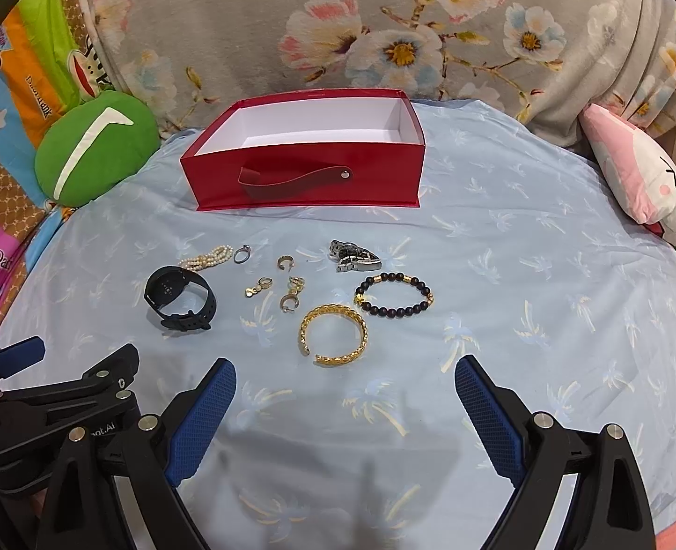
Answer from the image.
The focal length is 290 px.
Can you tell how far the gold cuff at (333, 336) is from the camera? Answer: 25.1 centimetres
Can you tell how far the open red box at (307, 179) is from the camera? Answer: 33.8 centimetres
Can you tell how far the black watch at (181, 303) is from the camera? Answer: 28.4 centimetres
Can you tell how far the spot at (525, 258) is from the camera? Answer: 30.4 centimetres
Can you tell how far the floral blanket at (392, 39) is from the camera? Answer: 45.4 centimetres
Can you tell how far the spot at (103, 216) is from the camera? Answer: 43.6 centimetres
